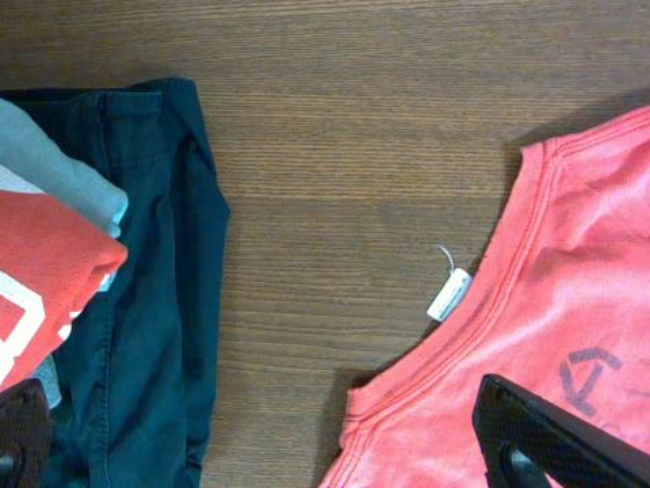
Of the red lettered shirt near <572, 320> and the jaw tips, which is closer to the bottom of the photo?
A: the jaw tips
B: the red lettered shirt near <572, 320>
A

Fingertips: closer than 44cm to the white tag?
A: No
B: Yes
B

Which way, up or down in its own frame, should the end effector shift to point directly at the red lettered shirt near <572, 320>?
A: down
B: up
A

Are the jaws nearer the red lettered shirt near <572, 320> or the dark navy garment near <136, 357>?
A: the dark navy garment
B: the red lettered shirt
A

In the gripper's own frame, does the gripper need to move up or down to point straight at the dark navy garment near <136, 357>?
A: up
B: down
B

